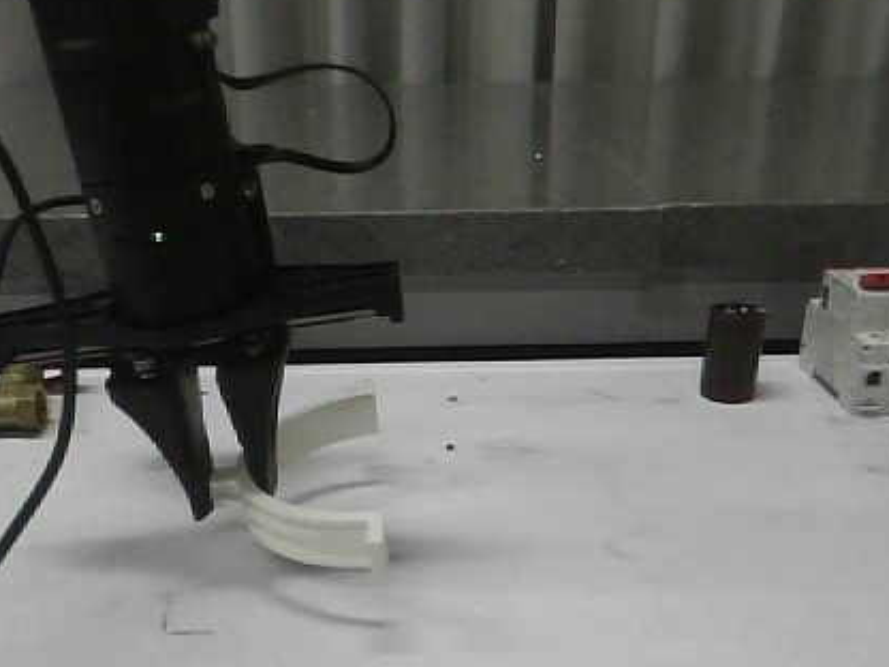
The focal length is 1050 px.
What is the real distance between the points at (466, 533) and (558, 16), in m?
0.911
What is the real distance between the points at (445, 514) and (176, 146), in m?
0.211
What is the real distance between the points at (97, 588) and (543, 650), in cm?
18.3
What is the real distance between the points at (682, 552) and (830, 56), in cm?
104.2
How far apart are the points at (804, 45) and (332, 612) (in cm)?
114.8
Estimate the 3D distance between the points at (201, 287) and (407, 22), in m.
0.921
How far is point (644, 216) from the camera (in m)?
0.617
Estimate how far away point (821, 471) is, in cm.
51.8
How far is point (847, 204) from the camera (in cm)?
62.4
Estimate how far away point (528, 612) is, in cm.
41.2
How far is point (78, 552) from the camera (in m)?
0.457
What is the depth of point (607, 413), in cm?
58.5
